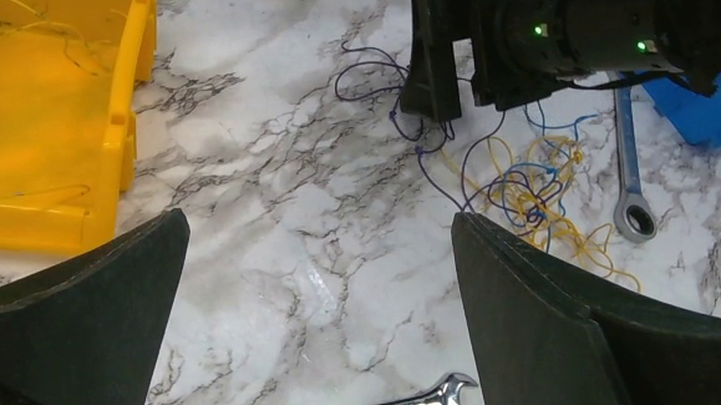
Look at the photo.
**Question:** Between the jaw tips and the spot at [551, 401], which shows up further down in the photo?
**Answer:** The spot at [551, 401]

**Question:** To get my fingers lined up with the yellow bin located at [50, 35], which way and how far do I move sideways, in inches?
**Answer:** 7.9 in left

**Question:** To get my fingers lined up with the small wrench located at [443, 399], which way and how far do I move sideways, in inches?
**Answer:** 2.7 in right

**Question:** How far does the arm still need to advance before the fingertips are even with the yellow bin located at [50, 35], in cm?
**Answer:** About 20.8 cm

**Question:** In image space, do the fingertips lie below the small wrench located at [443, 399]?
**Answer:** No

